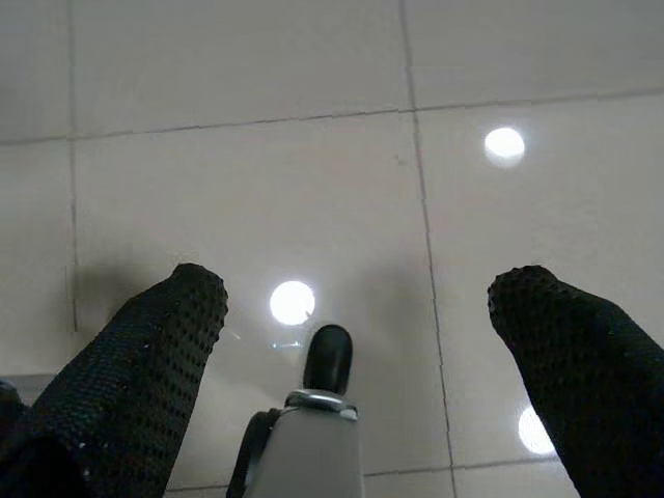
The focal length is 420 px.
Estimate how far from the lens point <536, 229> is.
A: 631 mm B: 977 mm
A
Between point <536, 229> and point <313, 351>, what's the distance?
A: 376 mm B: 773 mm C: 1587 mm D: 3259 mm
A
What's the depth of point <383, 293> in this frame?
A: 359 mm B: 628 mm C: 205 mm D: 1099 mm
B
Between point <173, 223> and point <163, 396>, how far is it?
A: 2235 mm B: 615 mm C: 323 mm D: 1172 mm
B
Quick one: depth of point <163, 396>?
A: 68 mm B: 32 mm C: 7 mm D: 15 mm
A
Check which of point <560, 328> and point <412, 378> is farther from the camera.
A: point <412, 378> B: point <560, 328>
A
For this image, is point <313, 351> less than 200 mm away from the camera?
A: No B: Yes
A
